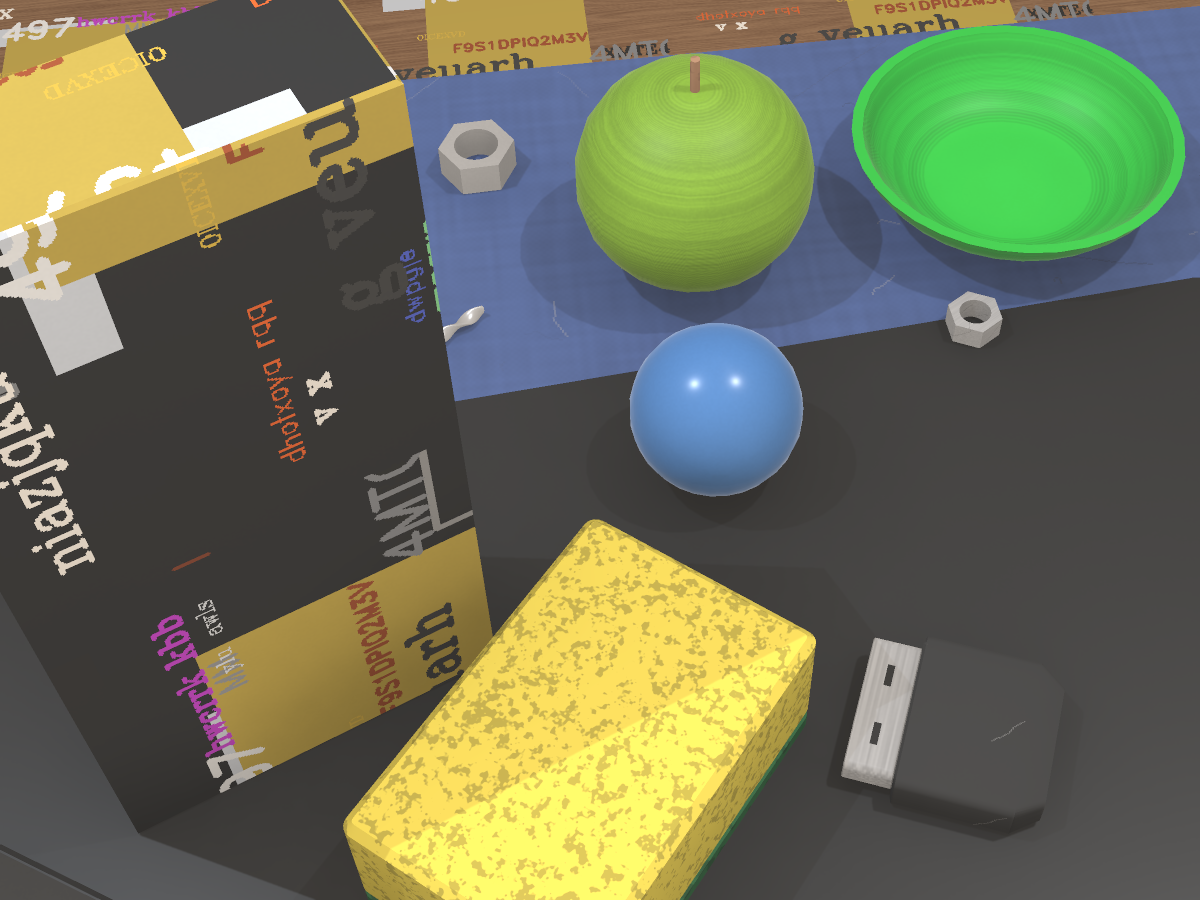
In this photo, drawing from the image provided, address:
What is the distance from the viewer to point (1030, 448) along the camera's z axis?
452 millimetres

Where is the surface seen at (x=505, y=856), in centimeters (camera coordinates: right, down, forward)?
(-1.9, 8.0, 34.9)

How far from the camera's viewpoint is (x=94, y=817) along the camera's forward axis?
399mm

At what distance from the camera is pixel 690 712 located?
367 millimetres

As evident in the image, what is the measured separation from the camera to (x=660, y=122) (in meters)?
0.45

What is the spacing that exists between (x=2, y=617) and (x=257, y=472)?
0.14 metres

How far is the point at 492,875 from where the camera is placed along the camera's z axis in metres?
0.35

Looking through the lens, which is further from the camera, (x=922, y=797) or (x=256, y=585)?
(x=922, y=797)

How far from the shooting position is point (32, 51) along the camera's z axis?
4.926ft

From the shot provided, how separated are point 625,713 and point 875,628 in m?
0.08

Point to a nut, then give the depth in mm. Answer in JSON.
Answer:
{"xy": [977, 310], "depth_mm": 477}

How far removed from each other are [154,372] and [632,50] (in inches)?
48.33

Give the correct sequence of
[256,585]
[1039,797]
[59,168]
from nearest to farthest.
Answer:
[59,168] < [256,585] < [1039,797]

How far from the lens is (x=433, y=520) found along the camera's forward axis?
36.6 cm

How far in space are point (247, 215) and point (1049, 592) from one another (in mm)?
231

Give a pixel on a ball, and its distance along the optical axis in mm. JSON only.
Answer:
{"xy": [716, 409], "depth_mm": 415}

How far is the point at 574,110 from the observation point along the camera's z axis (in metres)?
0.53

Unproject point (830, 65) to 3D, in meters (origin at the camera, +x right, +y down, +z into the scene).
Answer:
(0.071, -0.118, 0.543)

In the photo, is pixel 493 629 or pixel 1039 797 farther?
pixel 493 629
